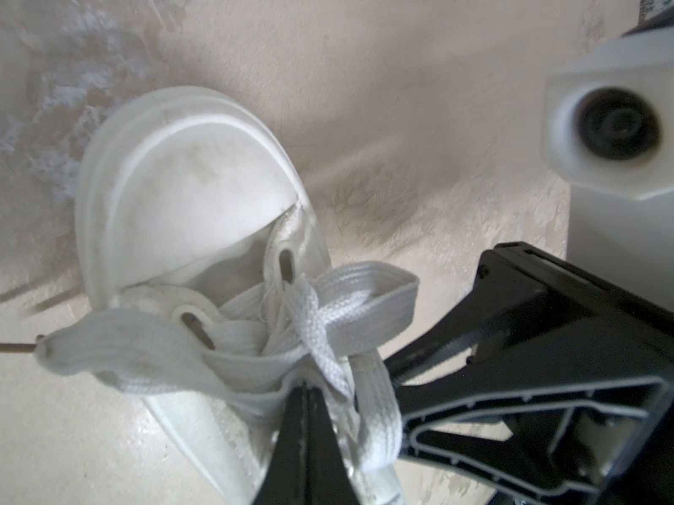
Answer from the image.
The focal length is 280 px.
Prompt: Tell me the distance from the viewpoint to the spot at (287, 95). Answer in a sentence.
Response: The estimated depth of the spot at (287, 95) from the camera is 146 millimeters.

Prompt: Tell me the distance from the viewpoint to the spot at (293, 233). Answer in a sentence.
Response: The estimated depth of the spot at (293, 233) from the camera is 107 millimeters.

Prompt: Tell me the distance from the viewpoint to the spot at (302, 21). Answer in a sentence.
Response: The estimated depth of the spot at (302, 21) from the camera is 142 millimeters.

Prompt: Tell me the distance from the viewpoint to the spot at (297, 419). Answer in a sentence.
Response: The estimated depth of the spot at (297, 419) from the camera is 77 millimeters.

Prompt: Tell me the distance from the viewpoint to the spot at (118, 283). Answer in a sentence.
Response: The estimated depth of the spot at (118, 283) from the camera is 84 millimeters.

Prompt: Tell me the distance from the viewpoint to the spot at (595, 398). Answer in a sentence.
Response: The estimated depth of the spot at (595, 398) from the camera is 90 millimeters.

